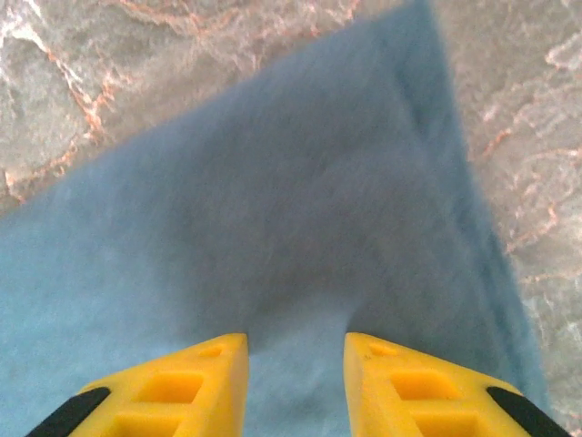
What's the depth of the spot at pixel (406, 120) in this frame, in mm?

It's about 78 mm away.

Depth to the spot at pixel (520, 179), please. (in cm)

It's 8.1 cm away.

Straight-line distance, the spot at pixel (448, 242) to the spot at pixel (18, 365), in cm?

approx 13.4 cm

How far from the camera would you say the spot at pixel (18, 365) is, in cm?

11.1 cm.

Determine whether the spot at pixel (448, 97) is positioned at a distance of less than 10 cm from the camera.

yes

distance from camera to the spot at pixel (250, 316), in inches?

Depth: 3.9 in.

